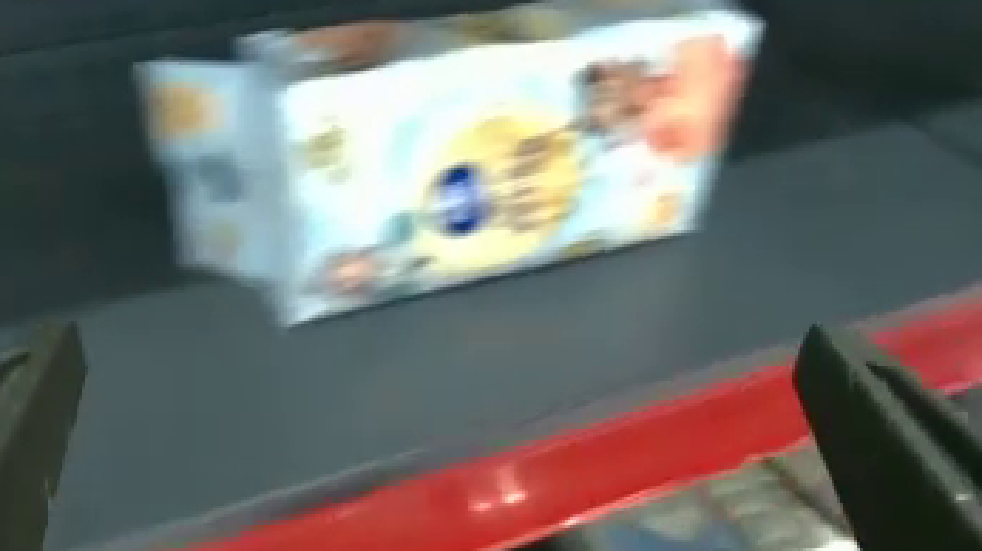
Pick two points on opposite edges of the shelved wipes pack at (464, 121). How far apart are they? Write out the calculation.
Physical span ≈ 11.1 cm
Edge pixels: (440, 18), (500, 272)
Span in pixels = √((500 − 440)² + (272 − 18)²) = 261 px
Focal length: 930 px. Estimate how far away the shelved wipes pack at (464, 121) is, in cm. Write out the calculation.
Depth = focal length × physical span ÷ span in pixels = 930 × 11.1 ÷ 261 = 39.6 cm
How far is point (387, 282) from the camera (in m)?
0.406
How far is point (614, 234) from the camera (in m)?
0.433
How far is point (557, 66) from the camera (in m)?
0.372
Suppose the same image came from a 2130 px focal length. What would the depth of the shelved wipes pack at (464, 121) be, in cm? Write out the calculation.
Depth = focal length × physical span ÷ span in pixels = 2130 × 11.1 ÷ 261 = 90.6 cm
